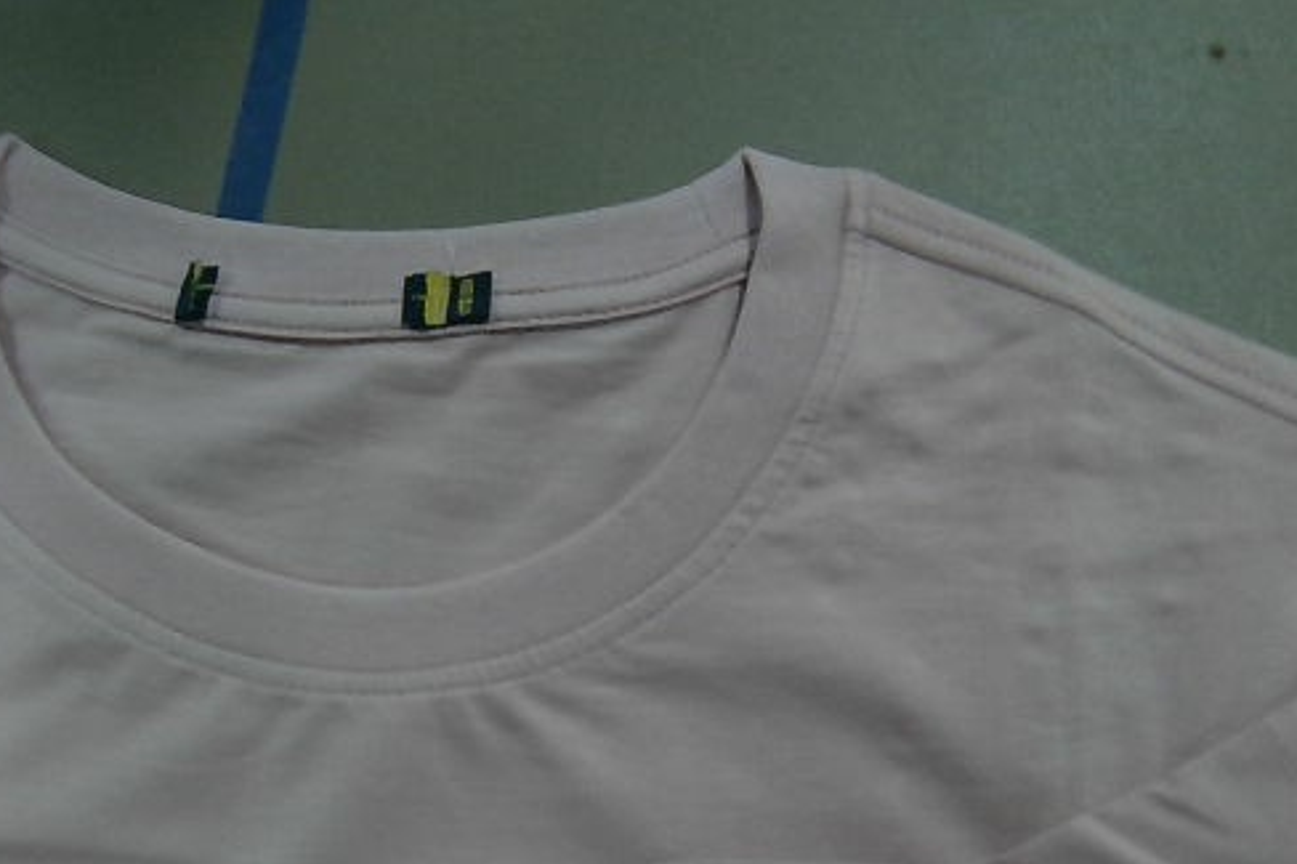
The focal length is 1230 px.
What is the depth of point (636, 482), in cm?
22.8
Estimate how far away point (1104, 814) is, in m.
0.20
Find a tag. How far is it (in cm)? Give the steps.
Location: (442, 299)
Endpoints: (402, 300), (490, 300)
Span in the image = 490 - 402 = 88 px
Physical span ≈ 1.7 cm
Depth = focal length × physical span / span in the image = 1230 × 1.7 / 88 = 23.8 cm
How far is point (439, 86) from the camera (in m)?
0.26
